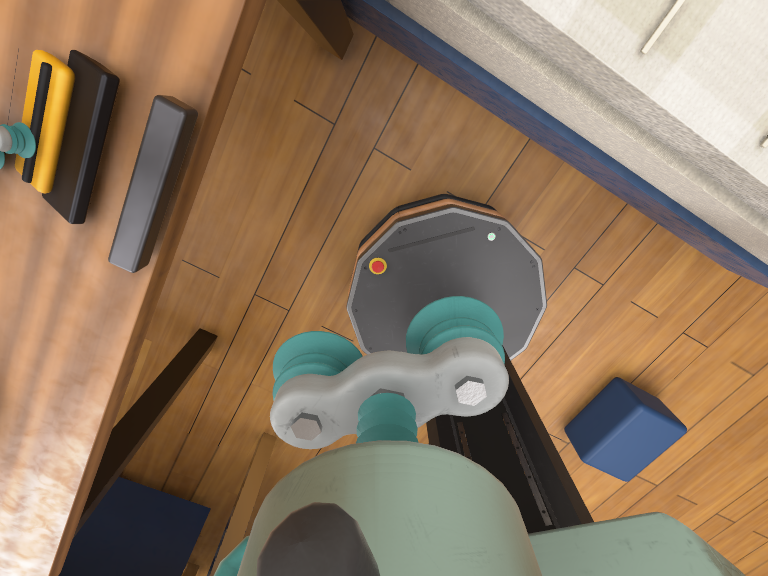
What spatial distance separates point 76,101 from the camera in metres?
0.361

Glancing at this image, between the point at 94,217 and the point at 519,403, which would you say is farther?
the point at 519,403

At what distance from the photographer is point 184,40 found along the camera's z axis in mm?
351

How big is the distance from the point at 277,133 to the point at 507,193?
2.370ft

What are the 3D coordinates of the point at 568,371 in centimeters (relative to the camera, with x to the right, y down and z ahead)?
(71.4, 32.3, 147.8)

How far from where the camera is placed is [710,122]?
0.508 m

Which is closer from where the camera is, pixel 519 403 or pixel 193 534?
pixel 519 403

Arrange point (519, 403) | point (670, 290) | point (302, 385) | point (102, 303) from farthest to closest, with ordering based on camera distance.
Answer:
point (670, 290) → point (519, 403) → point (102, 303) → point (302, 385)

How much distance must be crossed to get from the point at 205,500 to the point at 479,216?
1.782m

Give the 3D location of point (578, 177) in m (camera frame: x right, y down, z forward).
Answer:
(0.600, -0.341, 1.178)

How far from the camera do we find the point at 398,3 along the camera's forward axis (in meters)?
0.669

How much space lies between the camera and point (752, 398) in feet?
5.028

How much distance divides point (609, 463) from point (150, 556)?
178.6 cm

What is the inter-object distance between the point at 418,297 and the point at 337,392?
96.2 centimetres

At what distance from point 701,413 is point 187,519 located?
2199 mm

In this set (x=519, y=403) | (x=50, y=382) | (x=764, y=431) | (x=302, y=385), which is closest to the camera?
(x=302, y=385)

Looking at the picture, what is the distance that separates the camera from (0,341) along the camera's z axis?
1.587ft

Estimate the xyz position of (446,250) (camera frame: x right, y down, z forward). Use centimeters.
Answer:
(16.5, -9.9, 100.7)

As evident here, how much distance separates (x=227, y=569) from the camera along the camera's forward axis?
0.075m

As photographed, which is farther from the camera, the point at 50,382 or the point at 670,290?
the point at 670,290

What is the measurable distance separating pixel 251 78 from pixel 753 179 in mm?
1124

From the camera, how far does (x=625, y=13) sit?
18.05 inches

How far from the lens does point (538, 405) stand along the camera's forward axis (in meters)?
1.547
